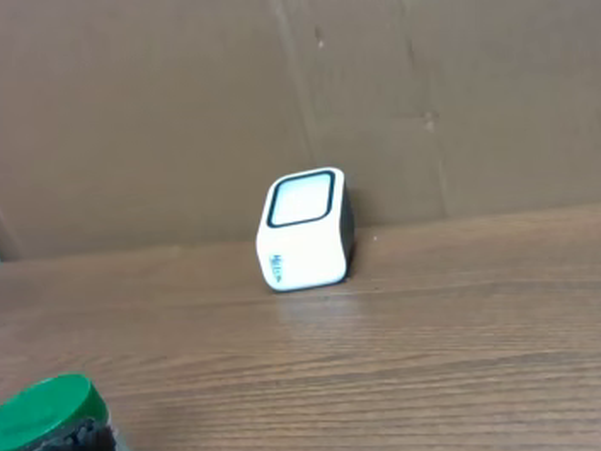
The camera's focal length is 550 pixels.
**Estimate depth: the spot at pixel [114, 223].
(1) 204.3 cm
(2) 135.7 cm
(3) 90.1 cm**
(3) 90.1 cm

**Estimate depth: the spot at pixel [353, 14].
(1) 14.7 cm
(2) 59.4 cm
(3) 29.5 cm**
(2) 59.4 cm

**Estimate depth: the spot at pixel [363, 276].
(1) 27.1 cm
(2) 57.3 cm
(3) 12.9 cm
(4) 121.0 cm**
(2) 57.3 cm

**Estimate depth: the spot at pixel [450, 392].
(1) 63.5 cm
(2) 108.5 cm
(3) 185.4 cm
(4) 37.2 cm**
(4) 37.2 cm

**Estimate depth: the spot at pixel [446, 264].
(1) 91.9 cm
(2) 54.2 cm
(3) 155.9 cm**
(2) 54.2 cm

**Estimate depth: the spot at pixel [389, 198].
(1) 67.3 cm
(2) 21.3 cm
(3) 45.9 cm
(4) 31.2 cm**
(1) 67.3 cm

